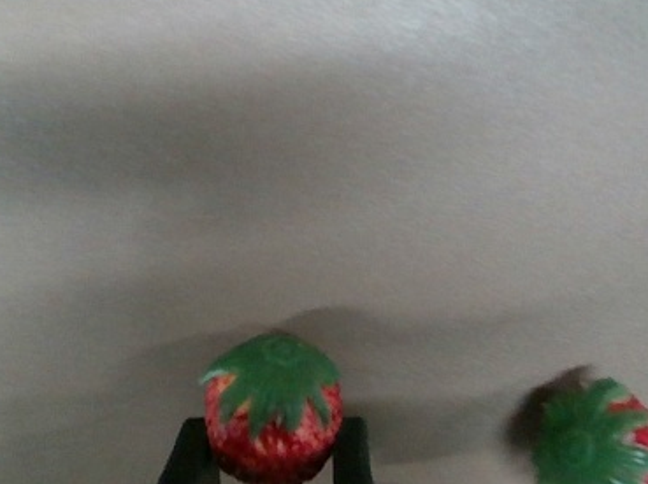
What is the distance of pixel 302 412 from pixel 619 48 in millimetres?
104

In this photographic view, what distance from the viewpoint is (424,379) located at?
6.57 inches

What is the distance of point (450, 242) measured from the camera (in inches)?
6.22

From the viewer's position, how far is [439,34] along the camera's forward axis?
14.5cm

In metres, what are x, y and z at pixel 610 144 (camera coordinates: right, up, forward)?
(0.065, 0.022, 0.153)

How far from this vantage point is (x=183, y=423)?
16.0cm

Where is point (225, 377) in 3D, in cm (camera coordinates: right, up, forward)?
(-2.0, -2.8, 14.1)

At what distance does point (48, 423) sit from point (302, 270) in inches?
2.86

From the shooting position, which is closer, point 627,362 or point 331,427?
point 331,427

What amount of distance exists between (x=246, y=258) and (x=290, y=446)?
0.04 meters

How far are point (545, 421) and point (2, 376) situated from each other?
0.13 meters

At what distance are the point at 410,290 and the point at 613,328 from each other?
2.01 inches

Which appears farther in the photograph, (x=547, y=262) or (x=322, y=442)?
(x=547, y=262)

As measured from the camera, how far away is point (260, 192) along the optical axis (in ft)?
0.50

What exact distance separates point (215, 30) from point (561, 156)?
82mm

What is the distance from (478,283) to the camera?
161 mm

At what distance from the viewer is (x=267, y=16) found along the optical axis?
0.469ft

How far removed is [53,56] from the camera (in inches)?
5.63

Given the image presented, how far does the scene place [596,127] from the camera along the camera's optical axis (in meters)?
0.15

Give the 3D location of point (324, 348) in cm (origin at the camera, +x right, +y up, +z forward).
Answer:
(0.0, -2.5, 16.4)

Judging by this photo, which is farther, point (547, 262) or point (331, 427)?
point (547, 262)
